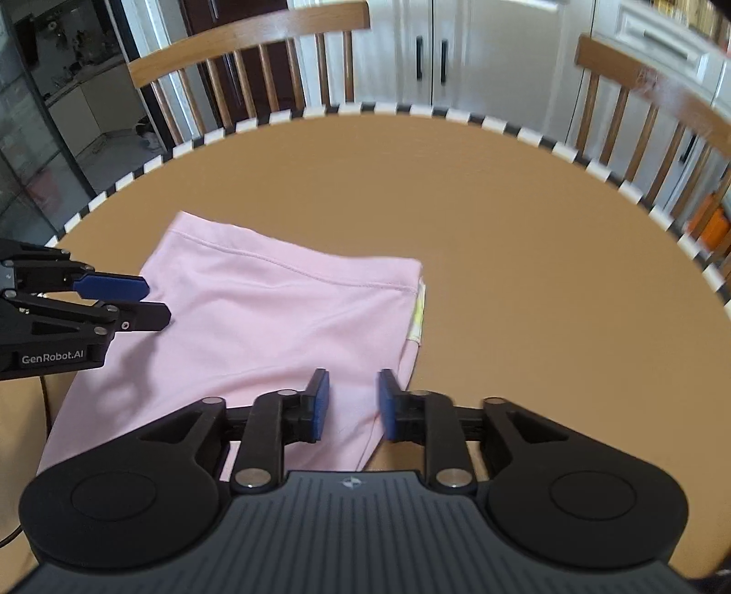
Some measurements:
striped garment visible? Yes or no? No
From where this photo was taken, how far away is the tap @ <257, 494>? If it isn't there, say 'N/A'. N/A
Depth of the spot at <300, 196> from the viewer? About 0.28 m
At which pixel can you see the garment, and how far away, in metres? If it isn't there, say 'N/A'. <274, 320>, 0.19 m
